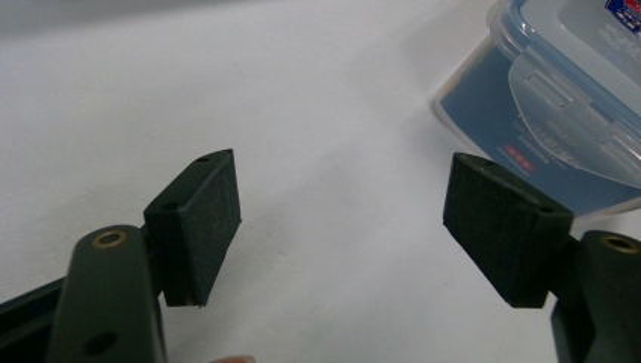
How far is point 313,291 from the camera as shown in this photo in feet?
0.430

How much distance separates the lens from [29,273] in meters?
0.105

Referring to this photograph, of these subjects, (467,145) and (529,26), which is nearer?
(529,26)

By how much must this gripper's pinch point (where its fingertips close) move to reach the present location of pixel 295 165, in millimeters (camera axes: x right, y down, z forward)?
(-17, -3, 48)

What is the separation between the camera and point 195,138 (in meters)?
0.146

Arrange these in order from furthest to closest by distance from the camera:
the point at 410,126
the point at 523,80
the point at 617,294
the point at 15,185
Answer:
the point at 410,126 > the point at 523,80 > the point at 15,185 > the point at 617,294

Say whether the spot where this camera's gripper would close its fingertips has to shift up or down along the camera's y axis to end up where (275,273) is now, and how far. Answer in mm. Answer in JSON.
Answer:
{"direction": "down", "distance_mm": 41}

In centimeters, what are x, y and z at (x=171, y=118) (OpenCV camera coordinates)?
(-6.7, -2.8, 14.7)

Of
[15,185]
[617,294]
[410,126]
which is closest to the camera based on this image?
[617,294]

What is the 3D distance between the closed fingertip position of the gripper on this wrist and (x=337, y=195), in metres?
0.049

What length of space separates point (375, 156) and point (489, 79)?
6.7 centimetres

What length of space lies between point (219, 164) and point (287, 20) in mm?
147

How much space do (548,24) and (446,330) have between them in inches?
5.54

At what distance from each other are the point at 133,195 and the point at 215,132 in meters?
0.044

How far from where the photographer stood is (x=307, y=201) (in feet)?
0.488

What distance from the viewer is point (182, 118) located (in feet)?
0.487

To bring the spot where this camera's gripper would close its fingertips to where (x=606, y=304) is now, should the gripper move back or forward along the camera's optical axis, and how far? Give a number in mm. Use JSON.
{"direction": "back", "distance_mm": 53}

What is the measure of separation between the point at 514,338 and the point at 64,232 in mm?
191

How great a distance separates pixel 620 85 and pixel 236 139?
0.167m

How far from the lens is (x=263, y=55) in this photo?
0.182 m

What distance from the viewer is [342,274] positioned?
5.44 inches

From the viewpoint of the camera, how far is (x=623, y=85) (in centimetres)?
13.8

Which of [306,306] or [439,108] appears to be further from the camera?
[439,108]

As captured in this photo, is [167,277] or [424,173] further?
[424,173]

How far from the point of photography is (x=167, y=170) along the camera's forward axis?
0.443 ft

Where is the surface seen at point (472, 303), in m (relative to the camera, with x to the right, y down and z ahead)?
(0.070, 0.056, 0.152)

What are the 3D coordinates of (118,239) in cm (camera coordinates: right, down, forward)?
(-4.4, 1.2, 7.0)
